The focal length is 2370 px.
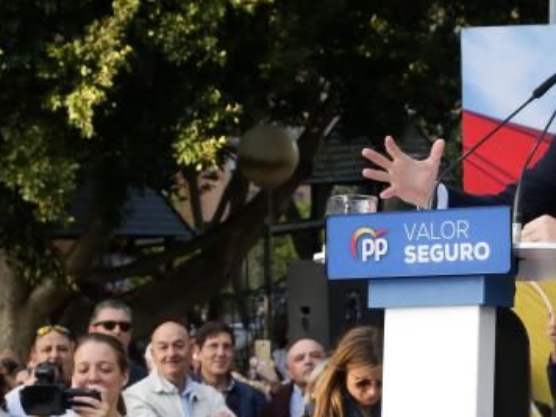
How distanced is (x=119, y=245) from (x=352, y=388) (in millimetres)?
22491

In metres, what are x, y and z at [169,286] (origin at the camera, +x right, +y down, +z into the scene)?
(-1.27, 0.91, 27.63)

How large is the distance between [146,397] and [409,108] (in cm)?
1588

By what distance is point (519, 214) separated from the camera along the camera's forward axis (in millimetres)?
5417

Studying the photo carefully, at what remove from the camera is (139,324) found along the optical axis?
27.2 meters

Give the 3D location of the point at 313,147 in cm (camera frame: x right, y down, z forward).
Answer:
(42, -72, 2813)

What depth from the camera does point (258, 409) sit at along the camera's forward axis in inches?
470

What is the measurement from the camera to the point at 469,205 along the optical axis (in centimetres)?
511

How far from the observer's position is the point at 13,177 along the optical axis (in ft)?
73.2

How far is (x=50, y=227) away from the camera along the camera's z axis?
83.5 ft

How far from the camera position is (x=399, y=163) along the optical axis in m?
5.19

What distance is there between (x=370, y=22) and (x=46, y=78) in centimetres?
521

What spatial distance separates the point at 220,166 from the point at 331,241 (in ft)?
65.1

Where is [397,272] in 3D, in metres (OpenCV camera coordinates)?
(0.24, 0.13, 4.80)

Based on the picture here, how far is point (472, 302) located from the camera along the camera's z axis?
4.73 metres

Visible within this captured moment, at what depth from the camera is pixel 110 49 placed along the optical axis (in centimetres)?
2177

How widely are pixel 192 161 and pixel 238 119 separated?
861 millimetres

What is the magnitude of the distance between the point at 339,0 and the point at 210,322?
39.7 ft
